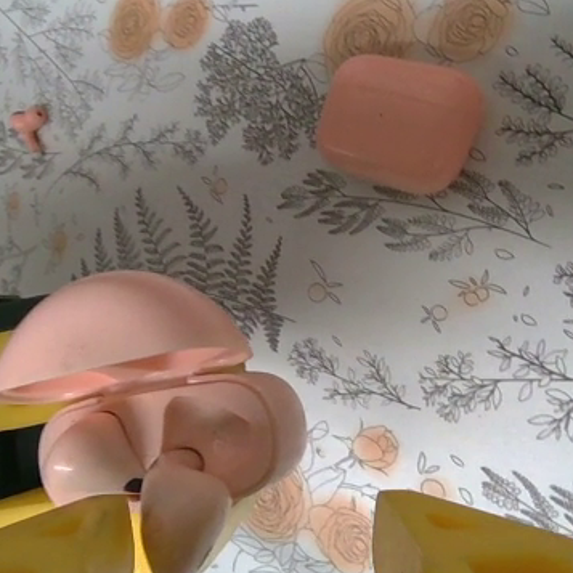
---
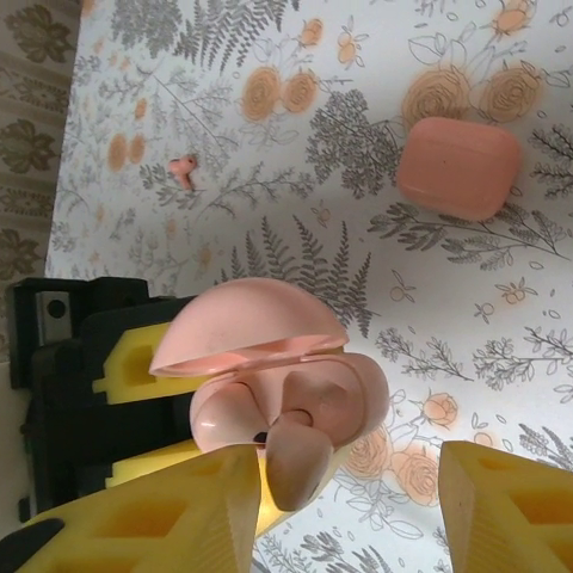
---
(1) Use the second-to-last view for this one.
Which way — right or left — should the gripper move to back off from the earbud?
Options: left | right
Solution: right
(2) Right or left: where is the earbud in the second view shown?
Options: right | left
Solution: left
